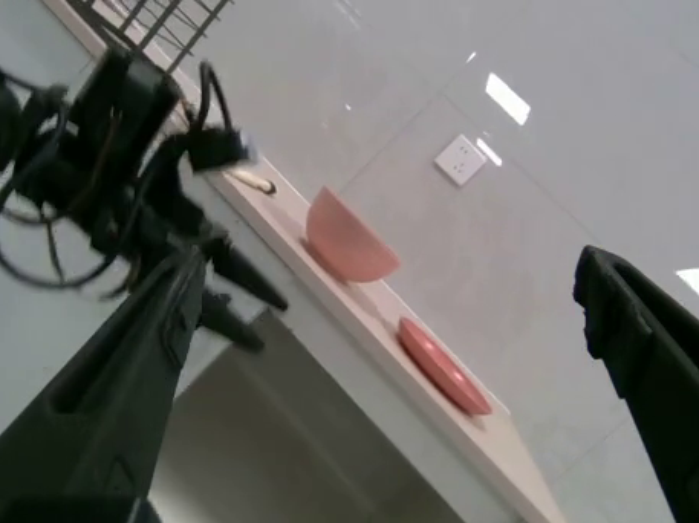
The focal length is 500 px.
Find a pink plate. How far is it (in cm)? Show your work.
Pixel: (433, 366)
Edges: (399, 327), (485, 413)
Apparent size = sqrt((485 - 399)^2 + (413 - 327)^2) = 122 px
True size: about 14.6 cm
Depth = focal length * true size / apparent size = 500 * 14.6 / 122 = 59.8 cm
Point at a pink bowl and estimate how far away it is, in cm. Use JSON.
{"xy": [355, 257], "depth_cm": 59.9}
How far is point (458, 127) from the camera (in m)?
1.125
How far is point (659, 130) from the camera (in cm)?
103.9
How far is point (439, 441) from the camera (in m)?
0.521
